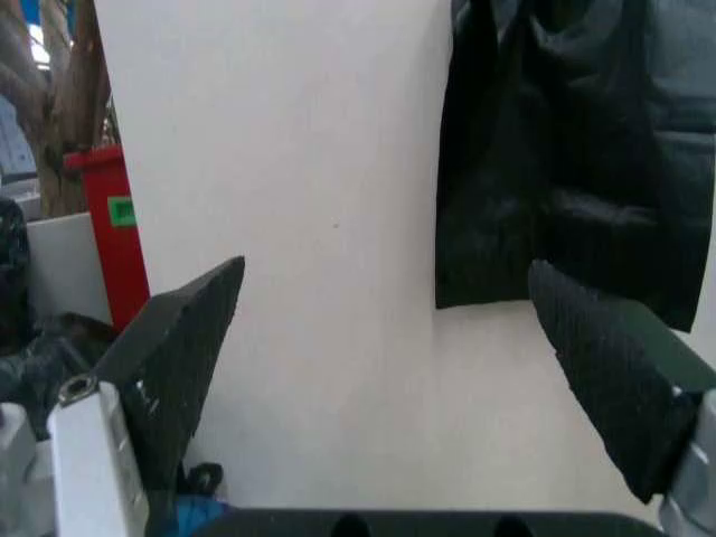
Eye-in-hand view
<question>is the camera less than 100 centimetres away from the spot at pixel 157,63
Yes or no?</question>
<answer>Yes.</answer>
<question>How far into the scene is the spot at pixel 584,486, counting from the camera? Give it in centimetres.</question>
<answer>Around 59.5 centimetres.</answer>
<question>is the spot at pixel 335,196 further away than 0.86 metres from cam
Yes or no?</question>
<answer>No.</answer>
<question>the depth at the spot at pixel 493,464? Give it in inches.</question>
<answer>23.0 inches.</answer>
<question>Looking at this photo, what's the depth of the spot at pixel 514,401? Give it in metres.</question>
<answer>Approximately 0.556 metres.</answer>
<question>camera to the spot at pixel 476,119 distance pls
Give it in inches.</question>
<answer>Approximately 16.8 inches.</answer>
